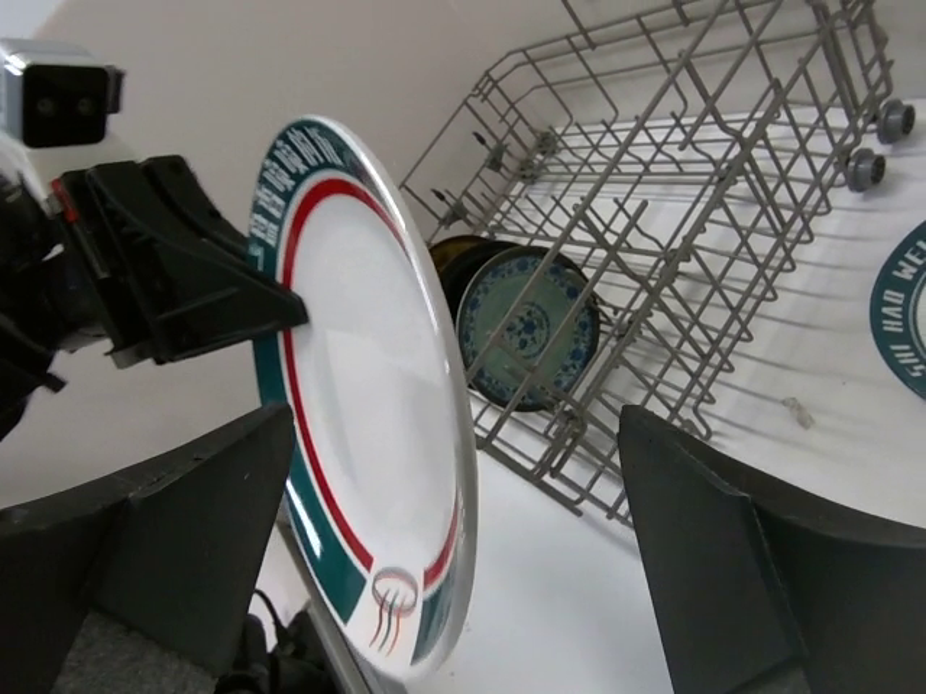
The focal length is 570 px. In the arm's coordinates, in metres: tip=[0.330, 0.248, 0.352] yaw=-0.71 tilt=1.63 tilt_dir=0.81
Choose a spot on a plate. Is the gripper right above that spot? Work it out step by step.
Plate: at (381, 490)
Where the gripper would land: (830, 684)
Error right in the image ≈ -0.079 m
Error up in the image ≈ 0.026 m
Image right, in the arm's axes = (cos(yaw), sin(yaw)) = (cos(-0.71), sin(-0.71)) = (0.758, -0.652)
Image up, in the arm's axes = (-sin(yaw), cos(yaw)) = (0.652, 0.758)
Move = error right * image right + error up * image up = -0.079 * (0.758, -0.652) + 0.026 * (0.652, 0.758) = (-0.043, 0.071) m
New position = tip + move = (0.330, 0.248) + (-0.043, 0.071) = (0.287, 0.319) m
Length of the move = sqrt((-0.043)^2 + 0.071^2) = 0.083 m
Lined up (within 0.02 m)? 0.083 >= 0.02, so no
